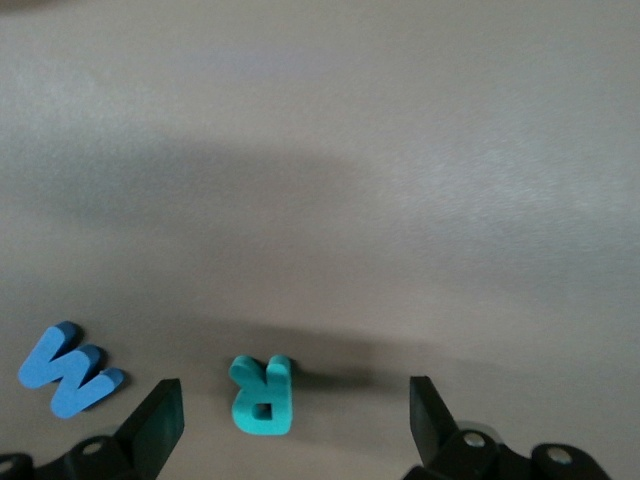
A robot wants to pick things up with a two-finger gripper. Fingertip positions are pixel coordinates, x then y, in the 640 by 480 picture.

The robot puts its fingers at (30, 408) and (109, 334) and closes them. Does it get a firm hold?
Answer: Yes

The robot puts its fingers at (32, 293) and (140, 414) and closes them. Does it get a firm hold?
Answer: Yes

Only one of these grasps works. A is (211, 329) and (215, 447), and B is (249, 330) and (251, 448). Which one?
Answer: B

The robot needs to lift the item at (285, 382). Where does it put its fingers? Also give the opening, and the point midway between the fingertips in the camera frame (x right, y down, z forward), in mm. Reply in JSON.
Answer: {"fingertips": [[209, 390], [317, 392]], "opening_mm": 49, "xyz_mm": [-27, 67, 173]}

